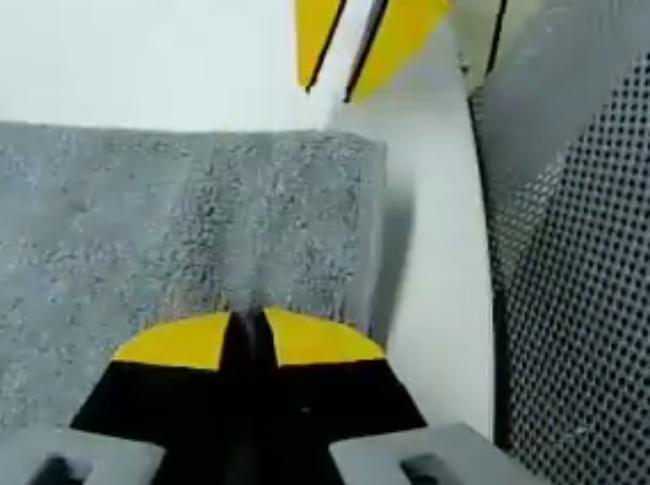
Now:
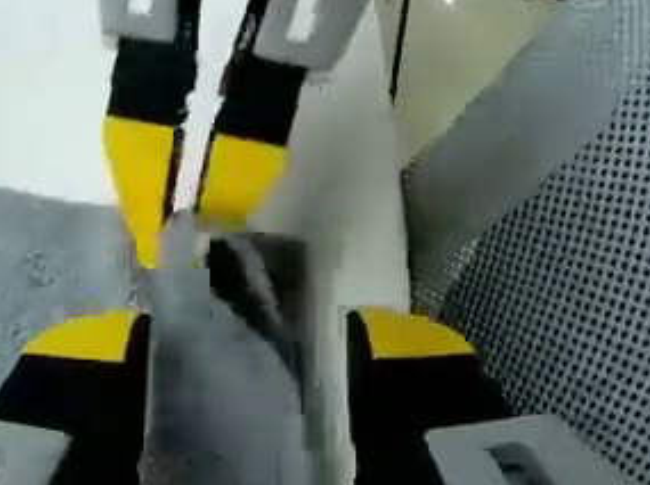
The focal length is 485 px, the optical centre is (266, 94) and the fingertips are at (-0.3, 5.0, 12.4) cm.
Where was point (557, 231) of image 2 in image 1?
[632, 140]
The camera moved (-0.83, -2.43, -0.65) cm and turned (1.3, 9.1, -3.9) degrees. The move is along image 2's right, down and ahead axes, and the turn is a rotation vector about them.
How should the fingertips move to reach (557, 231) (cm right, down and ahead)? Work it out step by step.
Same point in image 1: (632, 140)
Lens distortion: too large to triangulate
Depth by eye ≈ 14.5 cm
Right of the camera ≈ 10.4 cm
Down from the camera ≈ 4.9 cm
Offset = (right, down, depth) - fingertips = (10.4, 4.9, 14.5) - (-0.3, 5.0, 12.4) = (10.7, -0.1, 2.1) cm
Between the fingers? no
